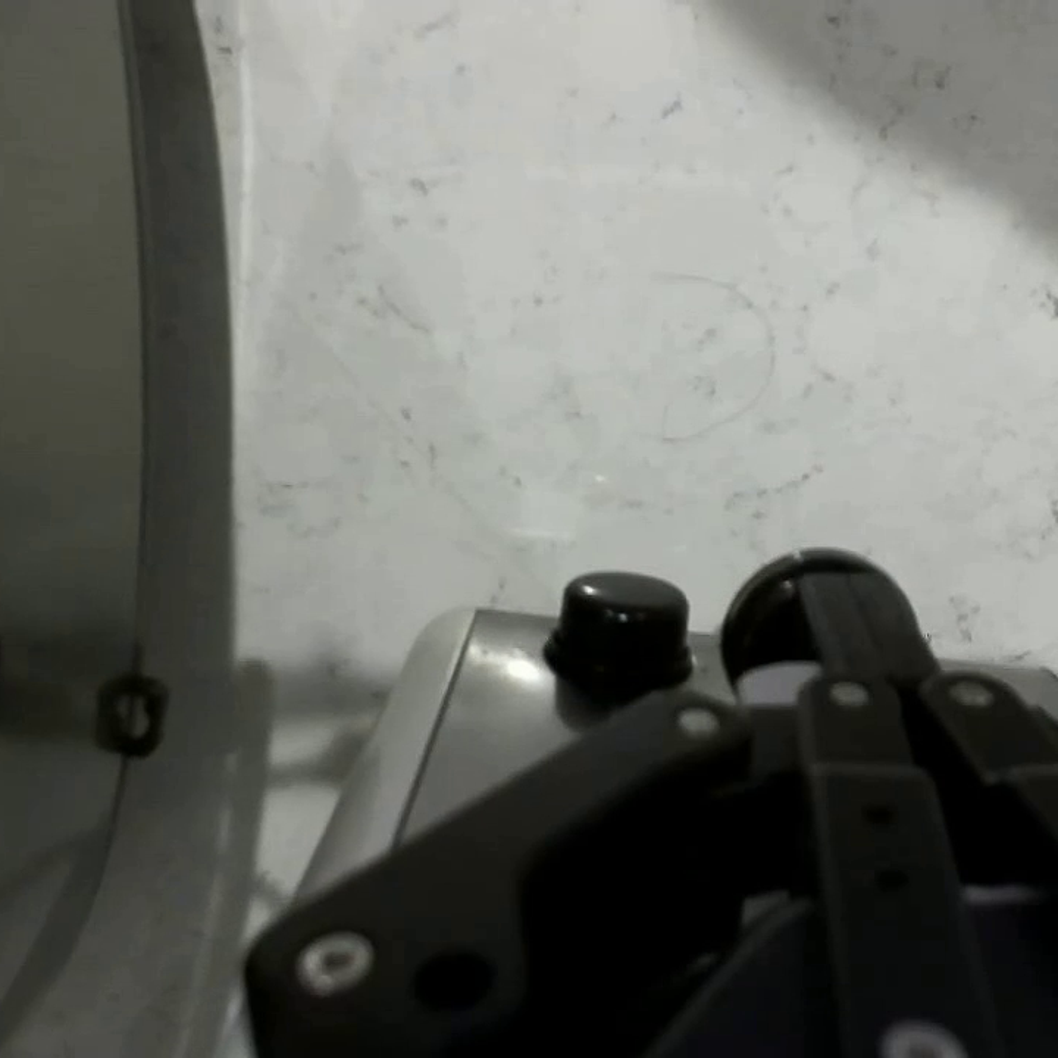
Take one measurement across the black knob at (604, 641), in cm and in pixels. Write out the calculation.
Real size ~ 2.7 cm
Edge pixels: (546, 644), (686, 637)
Size in the image = sqrt((686 - 546)**2 + (644 - 637)**2) = 140 px
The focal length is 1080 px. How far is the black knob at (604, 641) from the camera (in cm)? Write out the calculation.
Distance = focal length * real size / size in the image = 1080 * 2.7 / 140 = 20.8 cm
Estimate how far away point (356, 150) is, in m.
0.234
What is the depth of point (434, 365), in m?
0.247
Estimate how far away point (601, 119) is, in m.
0.233
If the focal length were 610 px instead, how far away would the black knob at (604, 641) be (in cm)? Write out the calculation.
Distance = focal length * real size / size in the image = 610 * 2.7 / 140 = 11.8 cm
